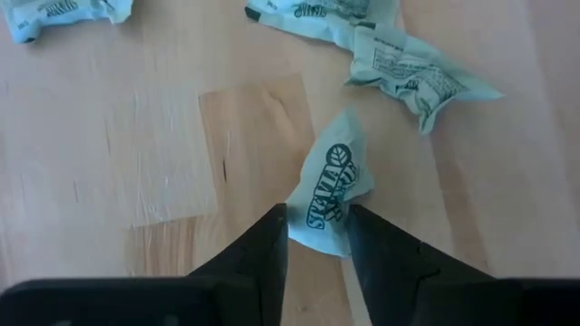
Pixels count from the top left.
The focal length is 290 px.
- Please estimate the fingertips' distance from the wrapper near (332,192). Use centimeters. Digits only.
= 1.4
